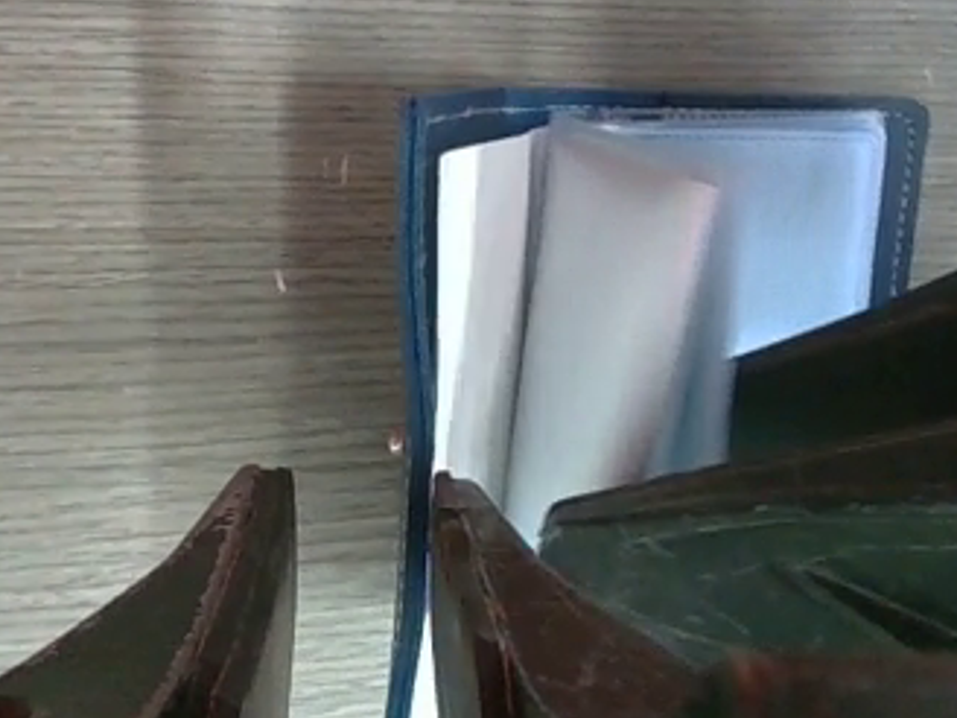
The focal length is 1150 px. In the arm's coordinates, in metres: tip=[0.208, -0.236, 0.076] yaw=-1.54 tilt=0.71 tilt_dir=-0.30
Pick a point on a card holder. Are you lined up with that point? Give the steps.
Card holder: at (637, 243)
Going straight down, the gripper lands at: (271, 400)
Gap right in the image ~ 0.054 m
Gap up in the image ~ 0.030 m
Image right, in the arm's axes = (cos(yaw), sin(yaw)) = (cos(-1.54), sin(-1.54)) = (0.031, -1.000)
Image up, in the arm's axes = (-sin(yaw), cos(yaw)) = (1.000, 0.031)
Move = gap right * image right + gap up * image up = 0.054 * (0.031, -1.000) + 0.030 * (1.000, 0.031) = (0.032, -0.053) m
Target = tip + move = (0.208, -0.236) + (0.032, -0.053) = (0.240, -0.289) m
Distance to move = sqrt(0.032**2 + (-0.053)**2) = 0.062 m
Lined up (within 0.02 m)? 0.062 >= 0.02, so no
